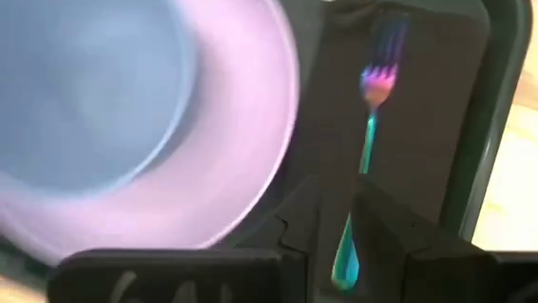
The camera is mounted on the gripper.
* **gripper approach distance the black napkin at x=417, y=111:** 13 centimeters.
* **distance, fingertips to the fork at x=366, y=151:** 13 centimeters.
* **the black napkin at x=417, y=111 horizontal side vs hand:** Right.
